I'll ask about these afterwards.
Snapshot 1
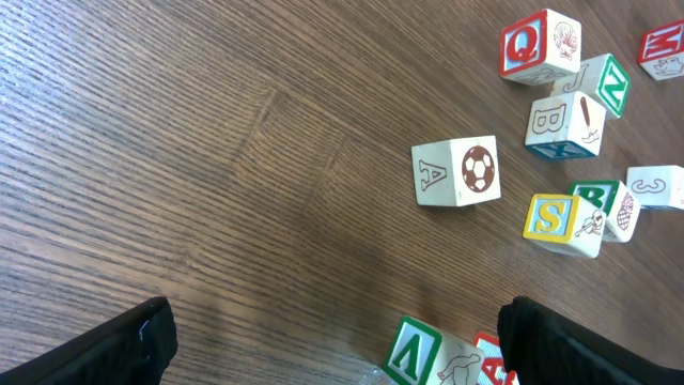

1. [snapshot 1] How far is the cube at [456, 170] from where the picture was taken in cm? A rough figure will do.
15 centimeters.
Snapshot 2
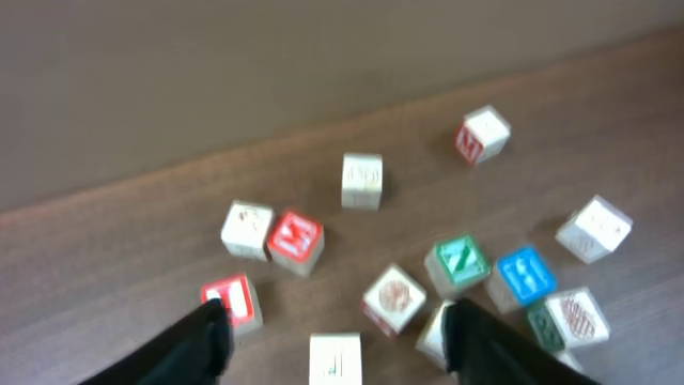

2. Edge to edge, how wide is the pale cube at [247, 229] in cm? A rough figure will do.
3 centimeters.
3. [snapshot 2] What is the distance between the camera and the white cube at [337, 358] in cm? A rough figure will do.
20 centimeters.
